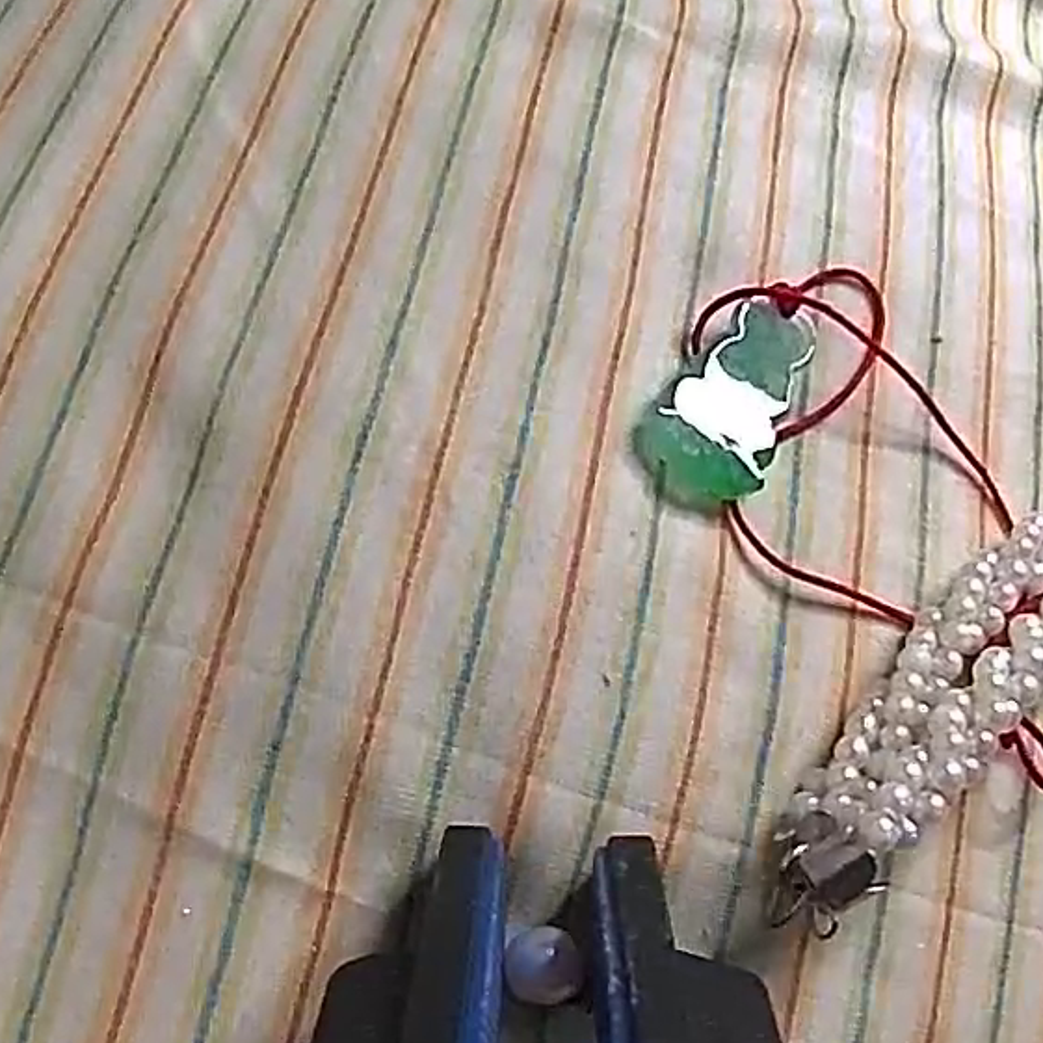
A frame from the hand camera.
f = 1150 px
With 12 o'clock as straight ahead, which is closer to the direction of the green pendant for a viewer at the camera looking where it looks: 9 o'clock or 3 o'clock?
3 o'clock

Which direction, right or left, would you tug the green pendant to get it farther from the middle of the image?
right

